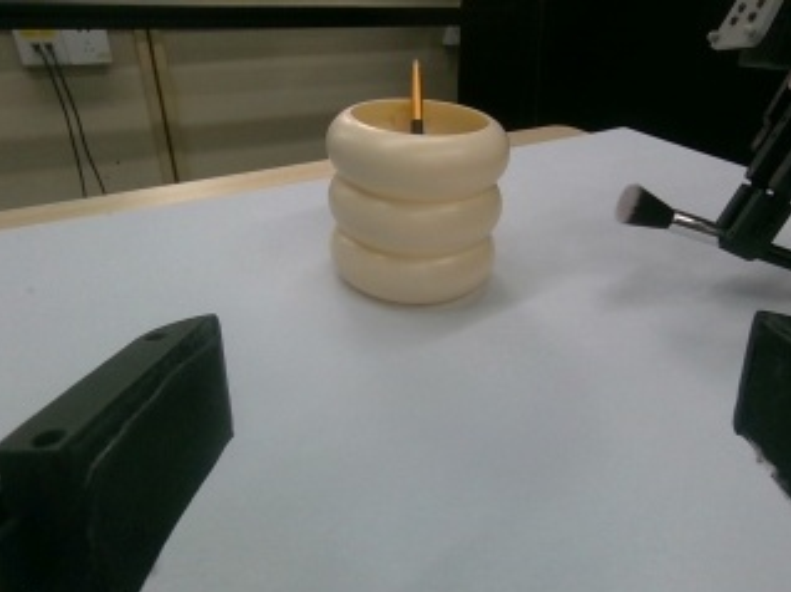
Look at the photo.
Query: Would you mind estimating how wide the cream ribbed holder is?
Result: 96 mm
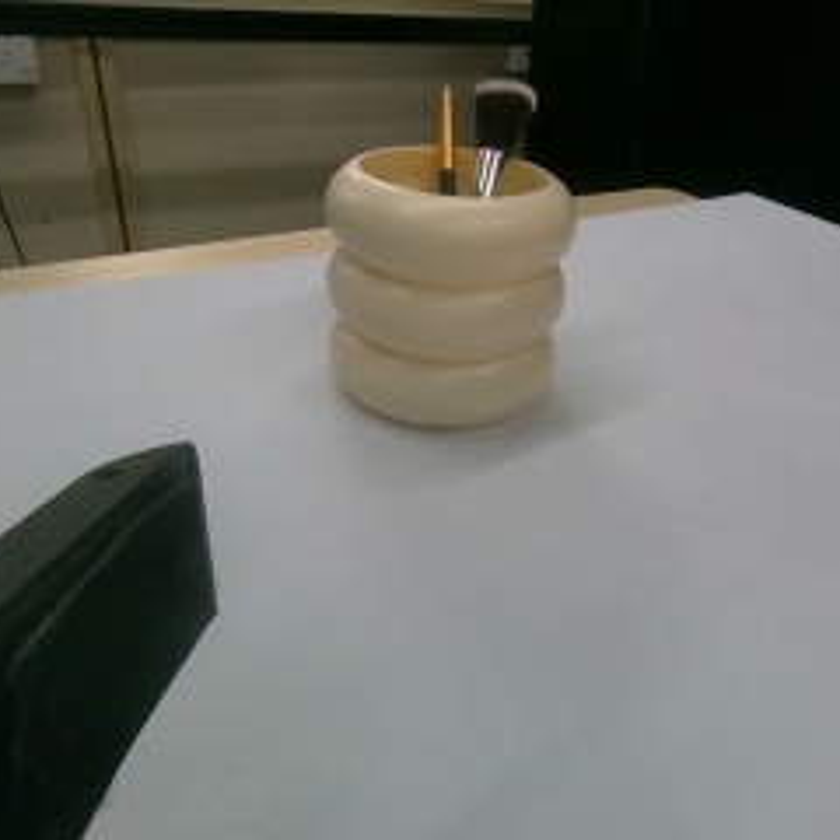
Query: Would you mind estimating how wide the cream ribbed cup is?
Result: 94 mm
